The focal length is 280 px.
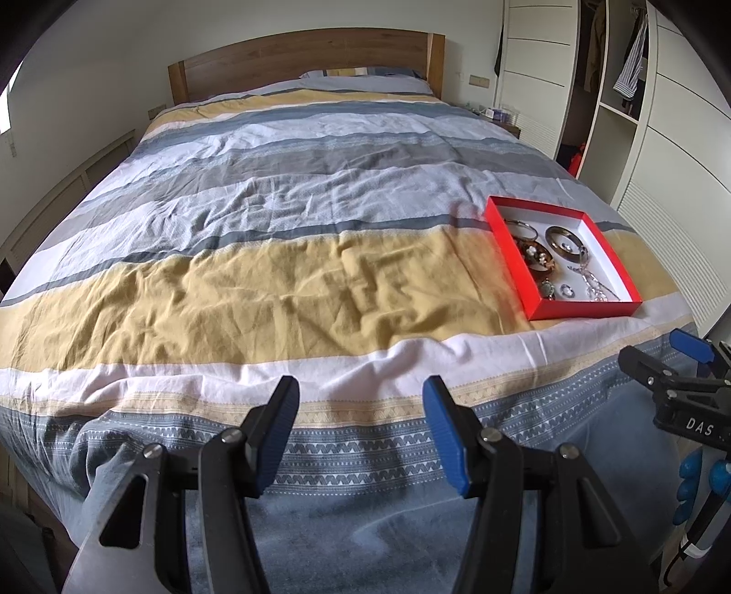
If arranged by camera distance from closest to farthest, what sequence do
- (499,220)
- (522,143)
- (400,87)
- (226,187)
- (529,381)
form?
(529,381), (499,220), (226,187), (522,143), (400,87)

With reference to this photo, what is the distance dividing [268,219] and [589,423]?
44.4cm

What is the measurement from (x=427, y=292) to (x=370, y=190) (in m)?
0.229

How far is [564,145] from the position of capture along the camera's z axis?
115.9 cm

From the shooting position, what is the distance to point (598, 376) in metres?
0.199

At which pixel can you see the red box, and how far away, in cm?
[512, 270], 30.4 cm

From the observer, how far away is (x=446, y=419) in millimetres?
85

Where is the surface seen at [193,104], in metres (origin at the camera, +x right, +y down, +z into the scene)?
(-0.982, -1.181, 1.088)

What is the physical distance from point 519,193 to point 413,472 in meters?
0.503

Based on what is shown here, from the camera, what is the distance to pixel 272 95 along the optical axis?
3.640 ft

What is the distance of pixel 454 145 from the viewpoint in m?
0.601

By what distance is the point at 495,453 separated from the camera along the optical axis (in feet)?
0.214

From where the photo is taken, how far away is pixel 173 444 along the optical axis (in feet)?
0.514

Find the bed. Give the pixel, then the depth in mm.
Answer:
(274,283), 292 mm

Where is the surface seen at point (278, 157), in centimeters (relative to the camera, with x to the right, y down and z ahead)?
(-18.4, -33.1, 53.9)

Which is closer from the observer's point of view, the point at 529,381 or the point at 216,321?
the point at 529,381

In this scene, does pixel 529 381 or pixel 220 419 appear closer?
pixel 220 419

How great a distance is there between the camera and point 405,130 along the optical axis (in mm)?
677

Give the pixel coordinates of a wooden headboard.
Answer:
(302, 60)

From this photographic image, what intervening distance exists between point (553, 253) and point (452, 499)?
0.361m
